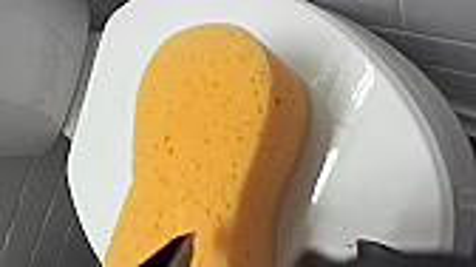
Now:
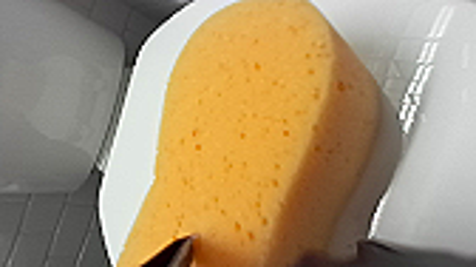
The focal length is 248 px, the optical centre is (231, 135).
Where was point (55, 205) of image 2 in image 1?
[19, 165]
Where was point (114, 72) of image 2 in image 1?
[80, 37]
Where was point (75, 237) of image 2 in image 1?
[42, 195]
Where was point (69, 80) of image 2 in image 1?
[29, 44]
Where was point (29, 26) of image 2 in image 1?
out of view
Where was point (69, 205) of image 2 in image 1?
[34, 165]
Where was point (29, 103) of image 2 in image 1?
out of view
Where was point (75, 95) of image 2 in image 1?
[37, 59]
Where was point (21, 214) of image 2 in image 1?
out of view
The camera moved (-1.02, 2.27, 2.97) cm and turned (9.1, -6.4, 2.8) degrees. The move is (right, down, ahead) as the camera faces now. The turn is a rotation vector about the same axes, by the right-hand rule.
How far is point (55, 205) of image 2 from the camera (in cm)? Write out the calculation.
Same point in image 1: (19, 165)
Lens distortion: small
Corrected for the turn = (19, 165) rotated by (-9.1, 6.4, -2.8) degrees = (59, 211)
Shift in y = 211 - 205 = 6 px, too small to triangulate
Depth ≈ 62.9 cm
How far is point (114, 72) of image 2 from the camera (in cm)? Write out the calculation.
Same point in image 1: (80, 37)
Lens distortion: small
Corrected for the turn = (80, 37) rotated by (-9.1, 6.4, -2.8) degrees = (118, 90)
Shift in y = 90 - 72 = 18 px
Pixels from centre = 90 - 135 = -45 px
Depth = (focal length * move down - pixels from centre * move ahead) / shift = (248 * 2.27 - (-45) * 2.97) / 18 = (562.96 - (-133.65)) / 18 = 696.61 / 18 = 38.7 cm
